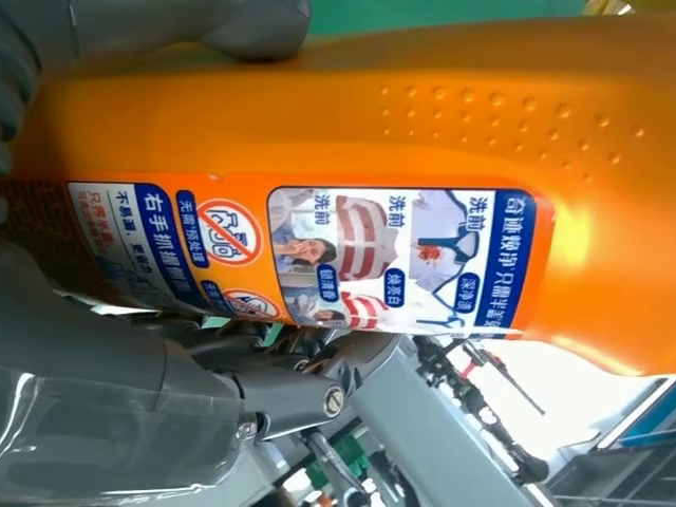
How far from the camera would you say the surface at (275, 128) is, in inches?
about 4.0 in

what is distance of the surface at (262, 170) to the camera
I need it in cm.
about 10.4 cm

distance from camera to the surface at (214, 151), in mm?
about 105 mm

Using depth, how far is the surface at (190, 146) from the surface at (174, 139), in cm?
about 0.4 cm

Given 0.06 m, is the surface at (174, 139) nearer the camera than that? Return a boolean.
false

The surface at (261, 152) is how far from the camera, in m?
about 0.103 m

